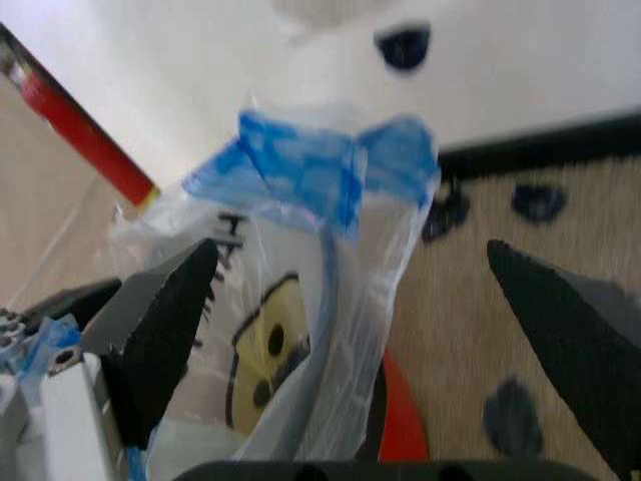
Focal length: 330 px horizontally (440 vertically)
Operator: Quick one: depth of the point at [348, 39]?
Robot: The camera sees the point at [348, 39] at a depth of 16.0 in.
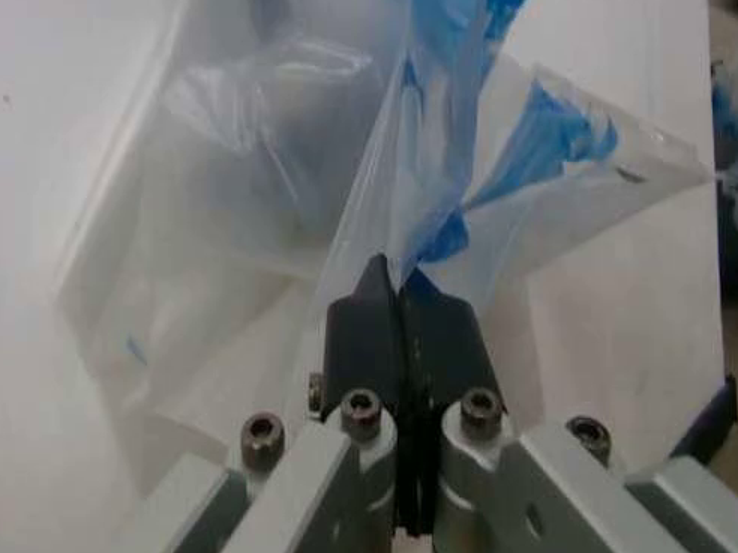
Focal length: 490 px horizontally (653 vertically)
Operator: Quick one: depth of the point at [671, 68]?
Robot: The camera sees the point at [671, 68] at a depth of 20.6 in.
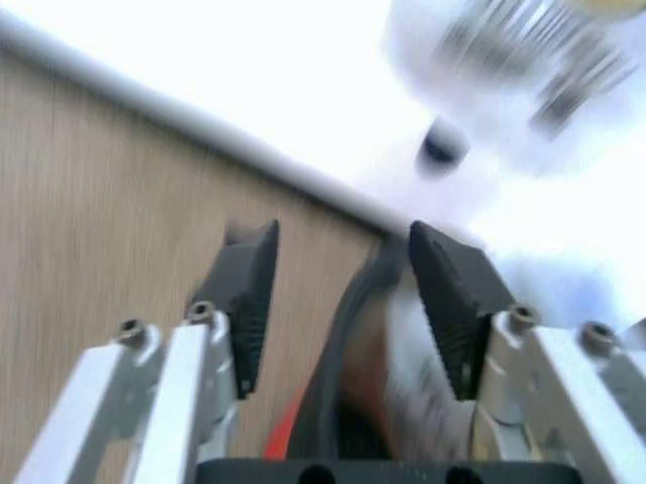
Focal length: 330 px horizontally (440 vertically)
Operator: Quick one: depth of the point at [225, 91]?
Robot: The camera sees the point at [225, 91] at a depth of 18.5 in.
